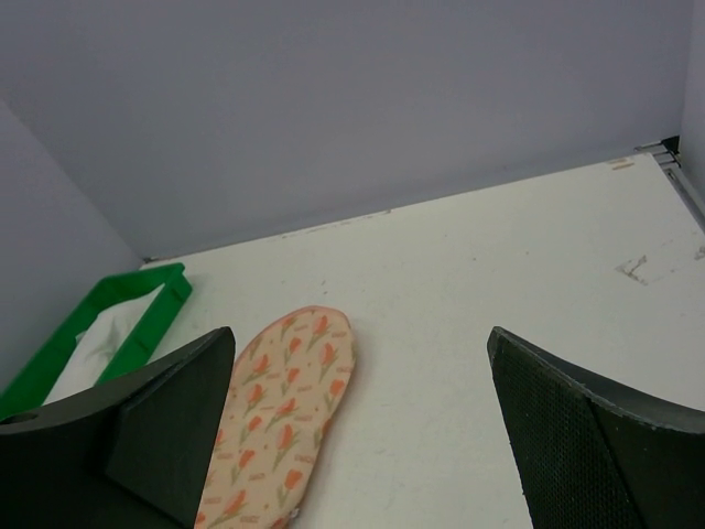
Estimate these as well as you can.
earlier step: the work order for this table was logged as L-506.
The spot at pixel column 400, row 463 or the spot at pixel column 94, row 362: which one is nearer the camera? I'd say the spot at pixel column 400, row 463.
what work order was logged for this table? the work order was logged as L-506.
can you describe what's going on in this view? two dark gripper fingers are open above a white, slightly scuffed tabletop with plain greyish walls behind it. a peach-coloured patterned item with a rounded end lies near the left finger, and there's a green tray over on the left. the right side of the table is mostly empty.
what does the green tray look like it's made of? plastic, by the look of it
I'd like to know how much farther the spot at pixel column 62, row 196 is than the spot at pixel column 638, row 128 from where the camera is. Approximately 0.248 metres.
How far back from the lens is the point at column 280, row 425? Maybe 0.517 metres.
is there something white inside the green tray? yes, there is
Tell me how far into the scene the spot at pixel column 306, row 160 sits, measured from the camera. Estimated at 0.849 metres.
